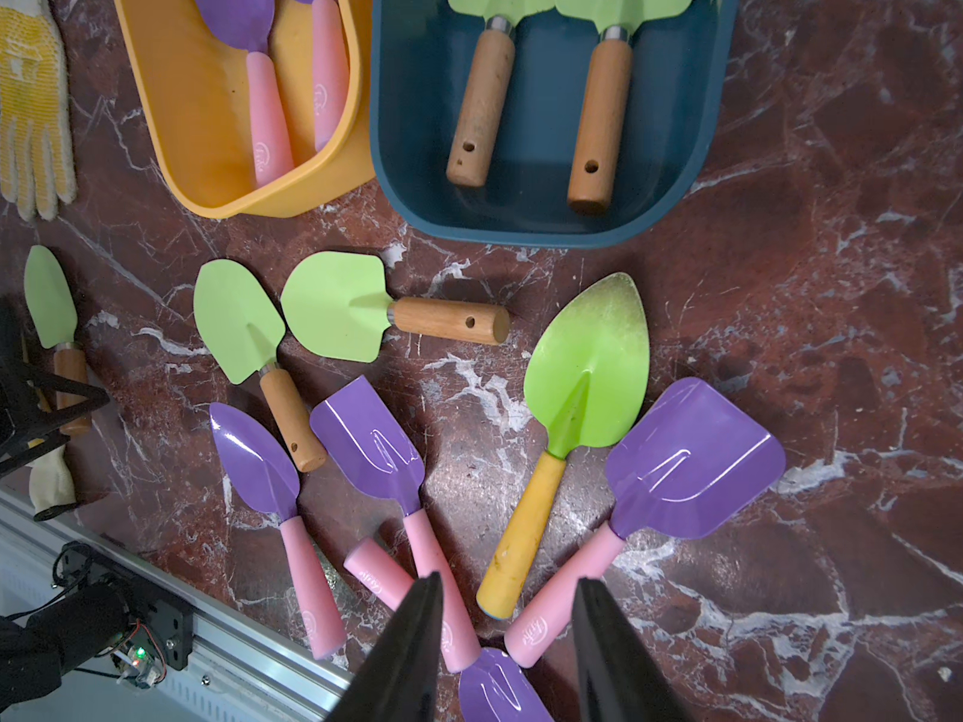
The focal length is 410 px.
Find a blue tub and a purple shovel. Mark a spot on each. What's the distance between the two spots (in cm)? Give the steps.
Blue tub: pixel (516, 212), depth ≈ 25.5 cm
Purple shovel: pixel (256, 462), depth ≈ 35.0 cm
Gap across the image ≈ 27.8 cm
Depth gap = 35.0 − 25.5 = 9.5 cm
Total distance = √(gap across the image² + depth gap²) = √(27.8² + 9.5²) = 29.4 cm
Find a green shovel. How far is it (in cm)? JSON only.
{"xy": [585, 387], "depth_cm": 25.7}
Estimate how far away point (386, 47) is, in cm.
21.2
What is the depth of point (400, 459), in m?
0.298
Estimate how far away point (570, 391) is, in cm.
26.1
